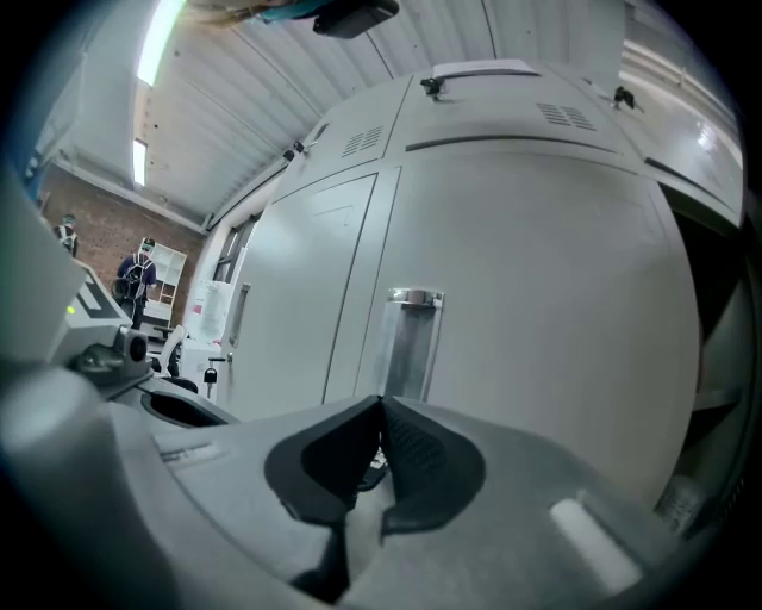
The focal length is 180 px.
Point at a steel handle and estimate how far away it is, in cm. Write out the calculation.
Location: (412, 340)
Endpoints: (381, 339), (435, 347)
Apparent size = sqrt((435 - 381)^2 + (347 - 339)^2) = 55 px
Physical size ≈ 4.0 cm
Distance = focal length * physical size / apparent size = 180 * 4.0 / 55 = 13.1 cm
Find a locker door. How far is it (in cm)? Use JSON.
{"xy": [525, 322], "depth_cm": 9.4}
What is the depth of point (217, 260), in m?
2.78
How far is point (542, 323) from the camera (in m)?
0.09
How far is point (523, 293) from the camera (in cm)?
9.9
